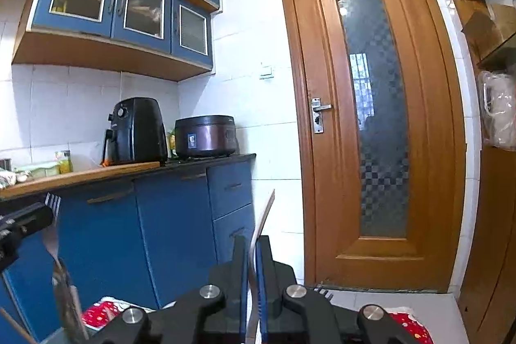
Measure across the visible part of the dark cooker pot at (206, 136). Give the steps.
Real span ≈ 30.6 cm
Edge pixels: (175, 138), (235, 133)
Span in pixels = √((235 - 175)² + (138 - 133)²) = 60 px
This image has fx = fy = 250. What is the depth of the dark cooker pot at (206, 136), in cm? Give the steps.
Depth = focal length · real span / span in pixels = 250 · 30.6 / 60 = 127.5 cm
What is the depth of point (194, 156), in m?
1.189
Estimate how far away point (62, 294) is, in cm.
15.6
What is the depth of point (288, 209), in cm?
135.7
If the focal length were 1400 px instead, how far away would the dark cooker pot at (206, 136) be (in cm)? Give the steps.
Depth = focal length · real span / span in pixels = 1400 · 30.6 / 60 = 714.0 cm
